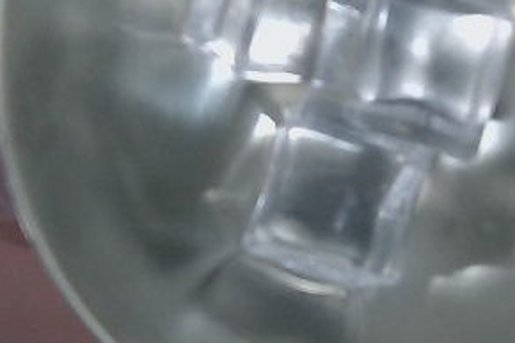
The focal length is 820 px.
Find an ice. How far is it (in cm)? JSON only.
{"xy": [340, 196], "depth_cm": 11.5}
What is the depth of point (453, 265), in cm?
11.4
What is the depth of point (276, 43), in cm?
11.9
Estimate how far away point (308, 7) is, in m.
0.119
